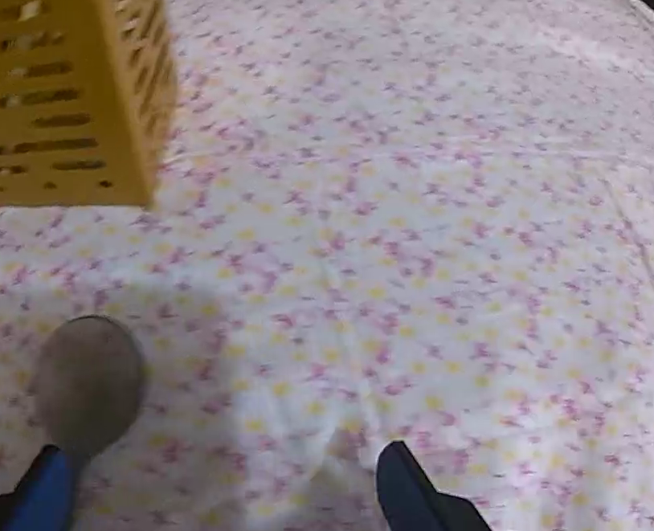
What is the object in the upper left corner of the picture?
a yellow slotted plastic basket
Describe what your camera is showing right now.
A metal spoon with a blue handle is by your gripper at the lower left, above a white cloth with pink and yellow flowers, with a yellow slotted basket at the upper left.
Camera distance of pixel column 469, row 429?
14.4 cm
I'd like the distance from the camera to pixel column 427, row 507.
8.9 cm
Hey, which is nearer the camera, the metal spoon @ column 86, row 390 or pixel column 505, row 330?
the metal spoon @ column 86, row 390
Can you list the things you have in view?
basket, spoon, floral cloth, gripper fingers
